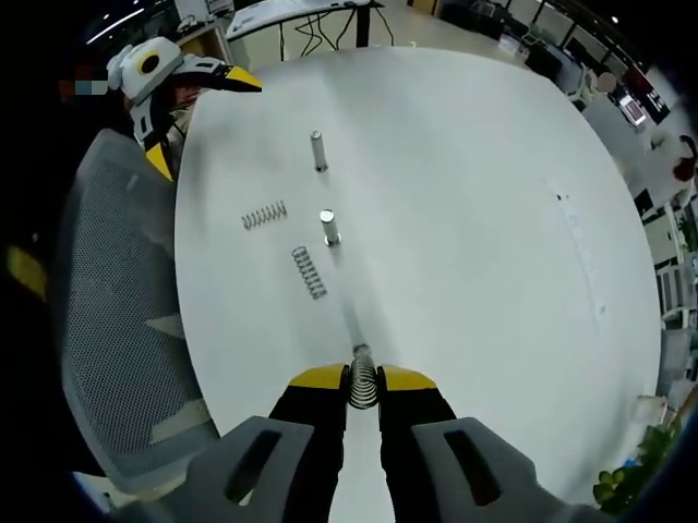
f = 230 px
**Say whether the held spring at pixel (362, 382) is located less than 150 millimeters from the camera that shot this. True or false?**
True

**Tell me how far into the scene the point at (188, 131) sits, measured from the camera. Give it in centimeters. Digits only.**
29.2

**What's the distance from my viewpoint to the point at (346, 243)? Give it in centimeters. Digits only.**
24.1

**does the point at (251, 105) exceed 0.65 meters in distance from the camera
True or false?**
False

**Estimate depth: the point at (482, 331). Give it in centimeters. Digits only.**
22.0

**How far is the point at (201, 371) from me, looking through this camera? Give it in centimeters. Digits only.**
20.1

